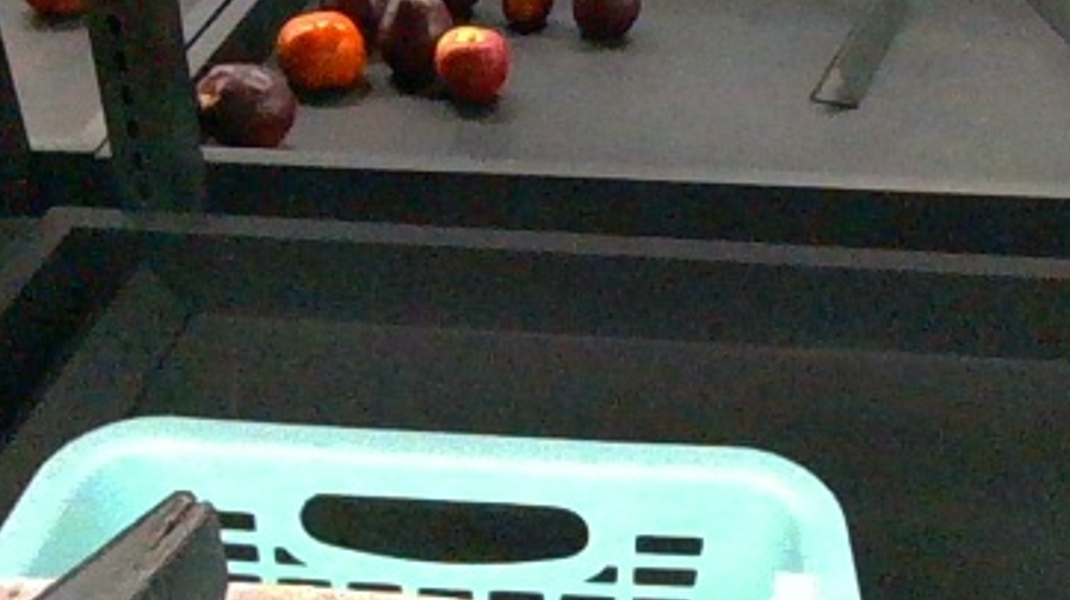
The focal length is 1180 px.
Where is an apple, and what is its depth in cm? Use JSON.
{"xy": [474, 57], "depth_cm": 118.6}
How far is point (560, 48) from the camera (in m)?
1.352
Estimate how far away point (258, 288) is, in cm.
84.0
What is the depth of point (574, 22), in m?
1.433
